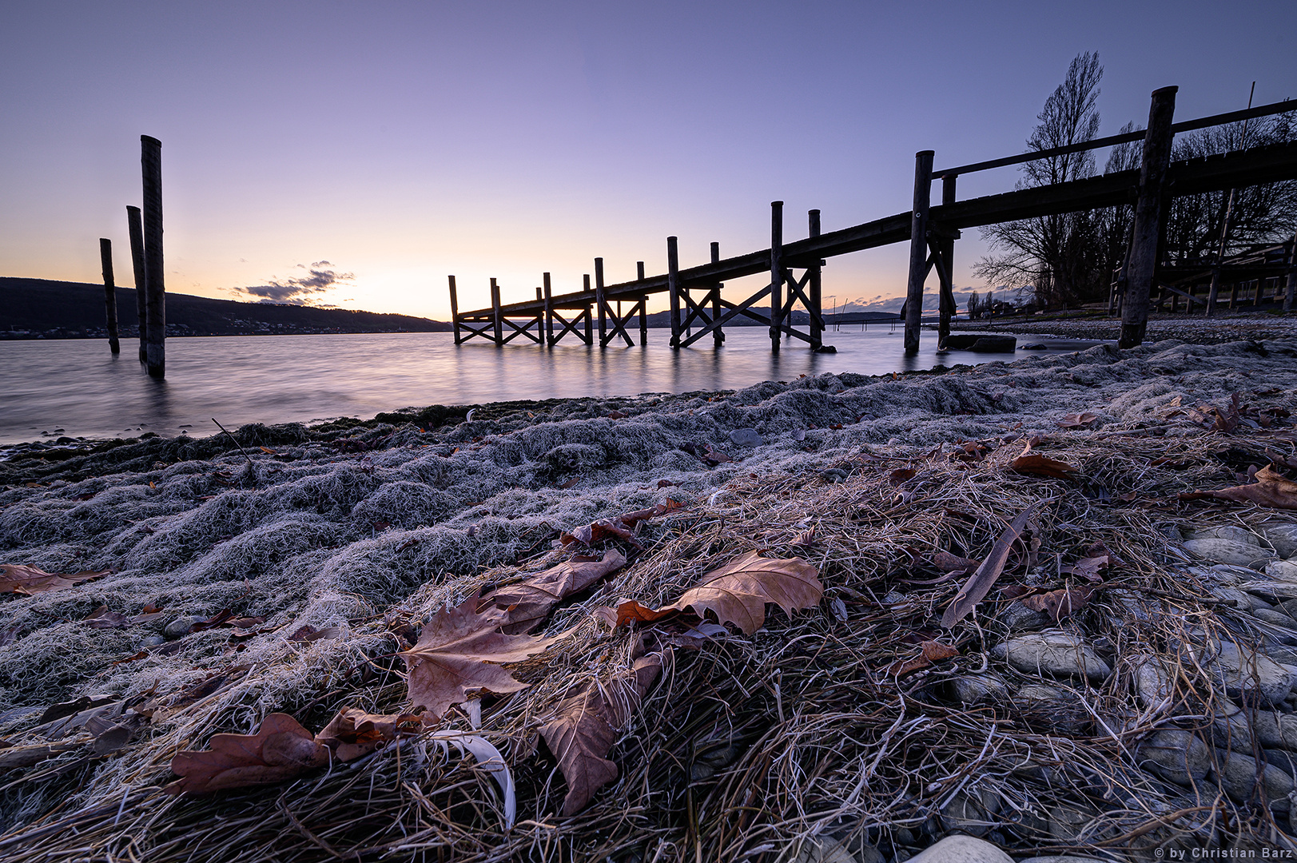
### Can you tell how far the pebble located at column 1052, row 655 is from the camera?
Close to 0.432m.

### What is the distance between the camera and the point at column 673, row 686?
0.421m from the camera.

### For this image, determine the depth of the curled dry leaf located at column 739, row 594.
Looks like 0.470m.

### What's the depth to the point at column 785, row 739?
I'd say 0.385m.

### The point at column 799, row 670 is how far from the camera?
0.440m, roughly.

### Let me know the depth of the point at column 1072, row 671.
The point at column 1072, row 671 sits about 0.420m away.

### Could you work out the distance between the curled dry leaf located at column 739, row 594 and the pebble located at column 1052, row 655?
That's roughly 0.224m.

